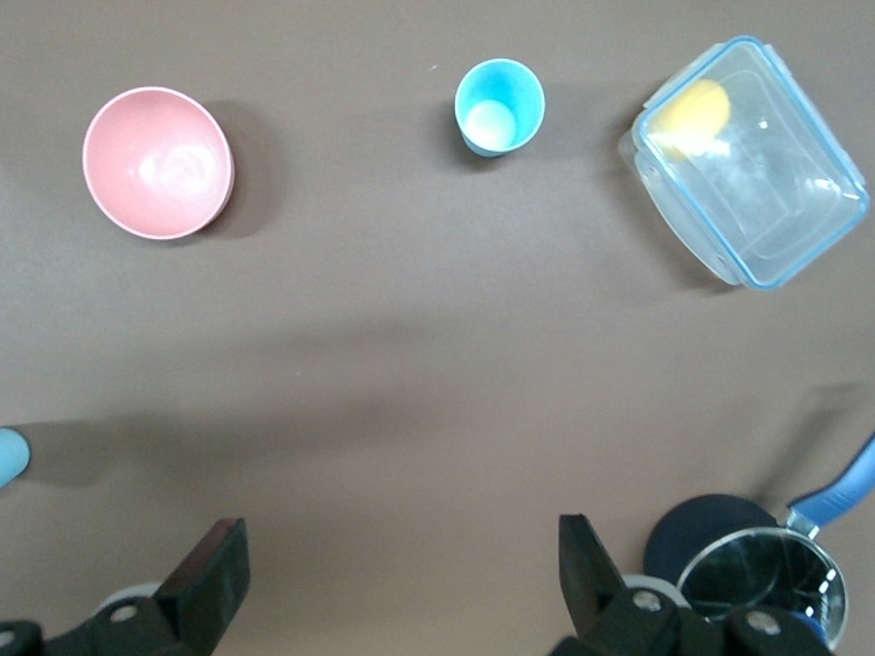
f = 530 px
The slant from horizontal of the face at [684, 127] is 7 deg.
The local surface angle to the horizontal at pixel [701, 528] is 85 deg.
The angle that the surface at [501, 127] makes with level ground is 4 deg.
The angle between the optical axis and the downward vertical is 8 deg.
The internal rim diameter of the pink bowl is 0.12 m.
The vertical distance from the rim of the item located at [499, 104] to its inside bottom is 0.07 m.
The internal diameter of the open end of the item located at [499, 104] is 0.07 m.
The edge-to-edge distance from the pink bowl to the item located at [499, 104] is 0.21 m.
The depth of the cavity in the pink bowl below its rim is 0.04 m.
